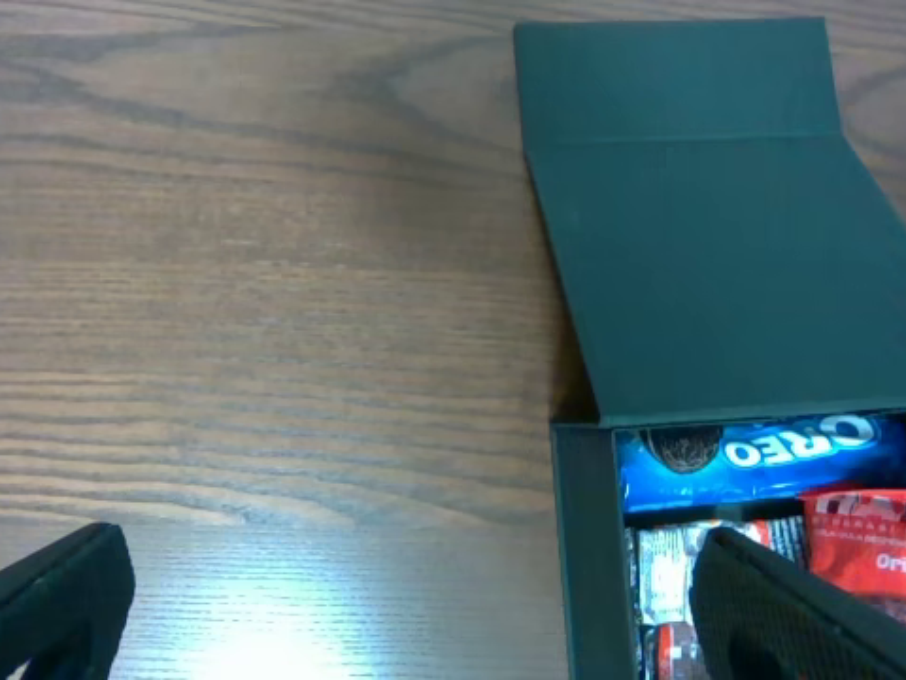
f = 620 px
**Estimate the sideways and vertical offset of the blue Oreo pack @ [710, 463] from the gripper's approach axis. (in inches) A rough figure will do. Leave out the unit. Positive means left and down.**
-6, 5

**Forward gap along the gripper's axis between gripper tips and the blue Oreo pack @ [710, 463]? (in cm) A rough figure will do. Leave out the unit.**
18

